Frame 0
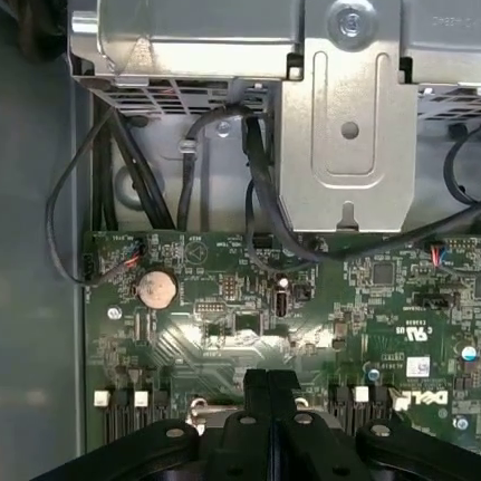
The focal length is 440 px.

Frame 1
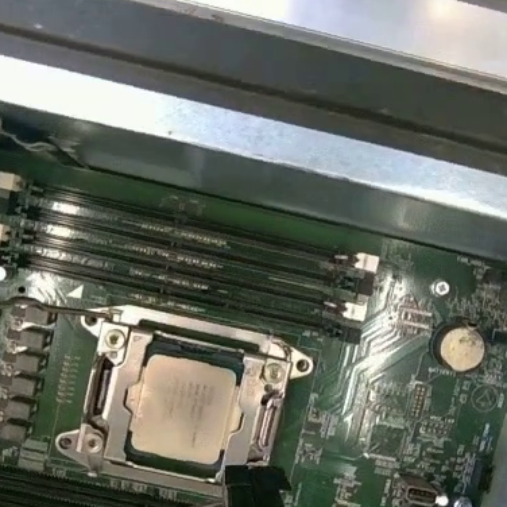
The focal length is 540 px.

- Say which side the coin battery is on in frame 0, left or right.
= left
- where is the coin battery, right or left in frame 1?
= right
